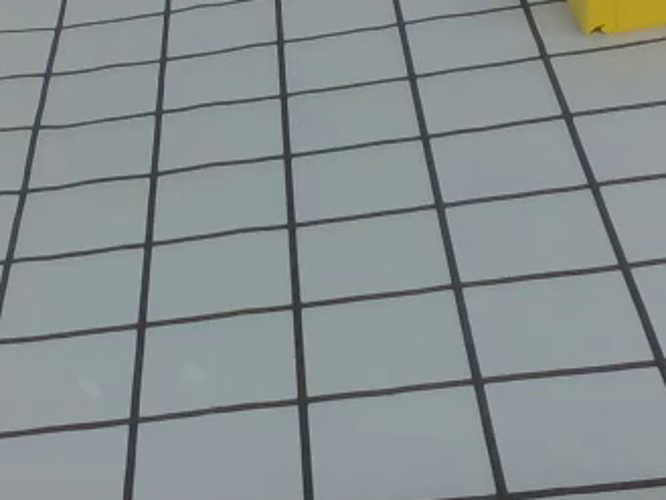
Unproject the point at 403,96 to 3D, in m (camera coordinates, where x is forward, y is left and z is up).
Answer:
(0.449, -0.025, 0.055)

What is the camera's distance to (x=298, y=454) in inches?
12.77

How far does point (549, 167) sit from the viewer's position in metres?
0.407

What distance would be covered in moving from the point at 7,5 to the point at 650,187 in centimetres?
29.6

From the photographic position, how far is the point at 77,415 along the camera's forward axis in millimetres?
343

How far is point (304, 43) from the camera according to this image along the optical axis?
19.08 inches

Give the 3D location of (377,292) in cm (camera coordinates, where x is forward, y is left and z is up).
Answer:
(36.9, -1.3, -1.3)

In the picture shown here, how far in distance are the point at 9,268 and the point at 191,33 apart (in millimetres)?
149

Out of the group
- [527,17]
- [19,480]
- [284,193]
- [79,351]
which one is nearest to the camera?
[19,480]

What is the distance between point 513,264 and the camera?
1.223 ft

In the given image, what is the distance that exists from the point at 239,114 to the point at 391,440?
0.170m

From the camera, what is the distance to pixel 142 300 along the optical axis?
1.241 feet

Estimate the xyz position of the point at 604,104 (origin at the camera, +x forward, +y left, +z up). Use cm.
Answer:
(43.0, -9.1, 4.9)

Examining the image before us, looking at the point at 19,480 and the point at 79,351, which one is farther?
the point at 79,351

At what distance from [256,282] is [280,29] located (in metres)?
0.153

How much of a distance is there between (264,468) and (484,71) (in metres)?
0.194

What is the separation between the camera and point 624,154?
407 millimetres

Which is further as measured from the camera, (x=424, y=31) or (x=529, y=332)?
(x=424, y=31)

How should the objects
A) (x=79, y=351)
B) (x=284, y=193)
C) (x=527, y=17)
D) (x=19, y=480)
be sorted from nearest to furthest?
1. (x=19, y=480)
2. (x=79, y=351)
3. (x=284, y=193)
4. (x=527, y=17)

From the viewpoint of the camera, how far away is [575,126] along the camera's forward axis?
0.421 metres

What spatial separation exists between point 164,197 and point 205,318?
66 mm

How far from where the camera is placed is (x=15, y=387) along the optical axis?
1.160 ft

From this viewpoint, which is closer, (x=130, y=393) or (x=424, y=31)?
(x=130, y=393)
